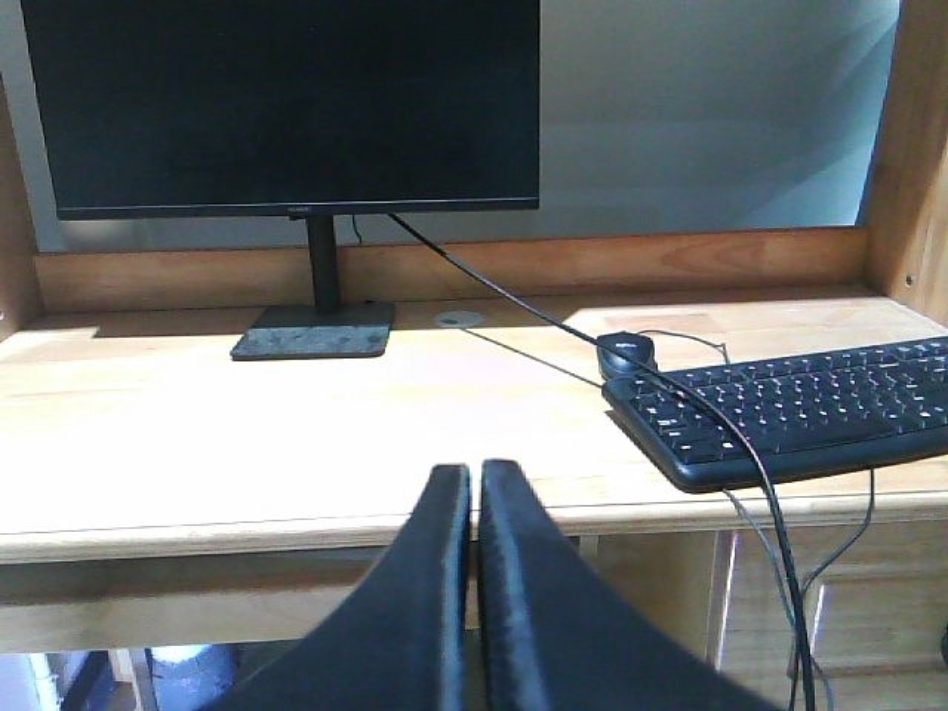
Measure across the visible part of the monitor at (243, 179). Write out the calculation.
Real span ≈ 52.5 cm
Edges: (51, 179), (538, 179)
Span in the image = 538 - 51 = 487 px
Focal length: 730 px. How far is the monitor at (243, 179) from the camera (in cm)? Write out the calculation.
Distance from the camera = focal length · real span / span in the image = 730 · 52.5 / 487 = 78.7 cm
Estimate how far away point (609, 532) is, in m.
0.542
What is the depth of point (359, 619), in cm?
7.1
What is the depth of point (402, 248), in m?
1.022
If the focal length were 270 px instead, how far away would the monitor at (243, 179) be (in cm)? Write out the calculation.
Distance from the camera = focal length · real span / span in the image = 270 · 52.5 / 487 = 29.1 cm
